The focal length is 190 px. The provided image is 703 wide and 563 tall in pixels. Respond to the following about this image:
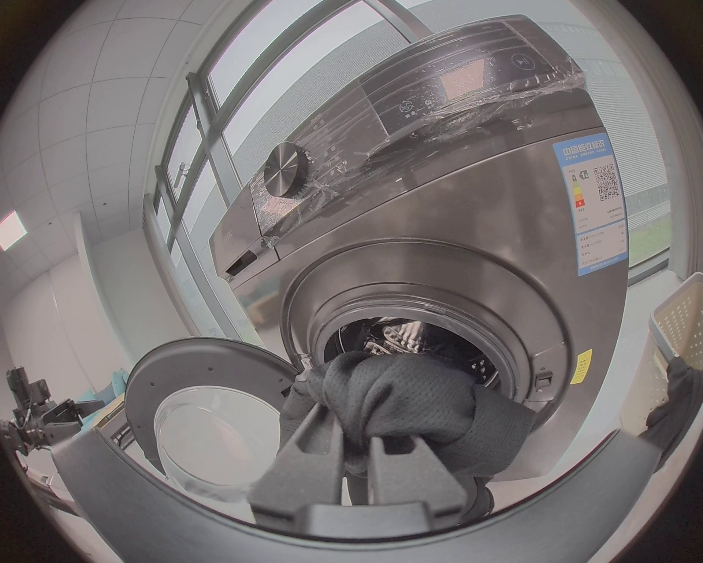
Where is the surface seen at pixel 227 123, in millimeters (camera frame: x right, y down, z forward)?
(-993, -1249, 1066)

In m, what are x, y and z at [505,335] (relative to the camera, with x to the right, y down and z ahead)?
(0.160, 0.057, 0.161)

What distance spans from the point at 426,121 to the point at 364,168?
6.2cm

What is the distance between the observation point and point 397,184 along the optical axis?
0.475 feet

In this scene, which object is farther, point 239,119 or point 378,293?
point 239,119

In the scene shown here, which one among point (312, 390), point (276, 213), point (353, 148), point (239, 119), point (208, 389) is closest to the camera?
point (312, 390)

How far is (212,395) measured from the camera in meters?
0.259

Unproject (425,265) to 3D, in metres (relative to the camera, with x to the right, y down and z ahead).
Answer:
(0.069, -0.014, 0.173)

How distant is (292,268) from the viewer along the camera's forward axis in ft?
0.801

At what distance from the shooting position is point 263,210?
0.220 meters

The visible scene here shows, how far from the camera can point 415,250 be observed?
0.559ft

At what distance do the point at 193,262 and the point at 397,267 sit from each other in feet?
9.591

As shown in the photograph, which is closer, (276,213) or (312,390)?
(312,390)

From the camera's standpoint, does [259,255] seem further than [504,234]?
Yes

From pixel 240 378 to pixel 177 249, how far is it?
3.000m

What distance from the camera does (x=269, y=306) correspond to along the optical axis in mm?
313

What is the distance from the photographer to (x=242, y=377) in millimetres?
286

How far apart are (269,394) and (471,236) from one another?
1.276 ft

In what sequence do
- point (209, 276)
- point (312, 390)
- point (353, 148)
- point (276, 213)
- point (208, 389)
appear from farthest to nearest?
point (209, 276)
point (208, 389)
point (276, 213)
point (353, 148)
point (312, 390)

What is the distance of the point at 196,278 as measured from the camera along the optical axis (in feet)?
6.961

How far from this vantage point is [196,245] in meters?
1.997

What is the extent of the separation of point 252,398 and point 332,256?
303mm
